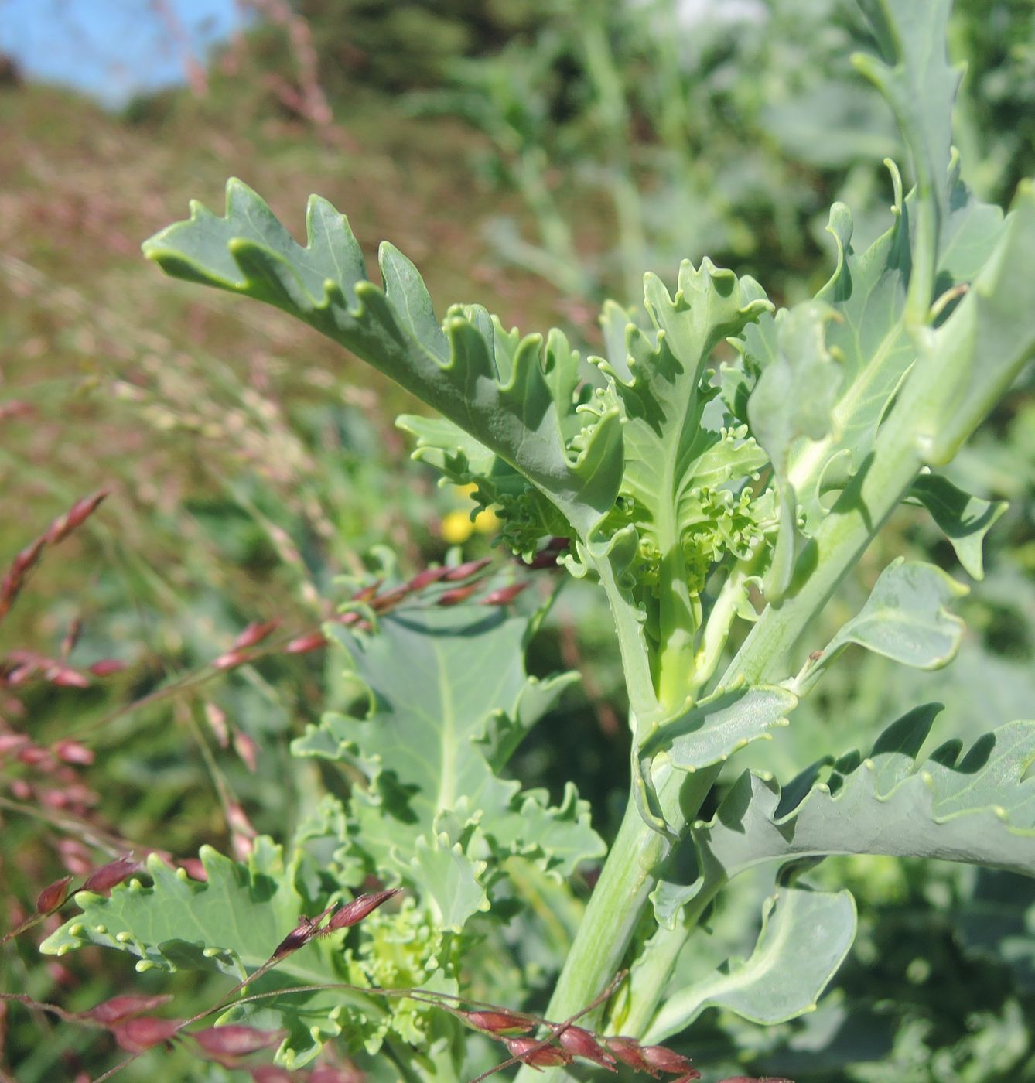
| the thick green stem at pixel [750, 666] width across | 0.3 inches. |
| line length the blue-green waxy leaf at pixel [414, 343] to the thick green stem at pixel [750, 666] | 1.4 inches. |
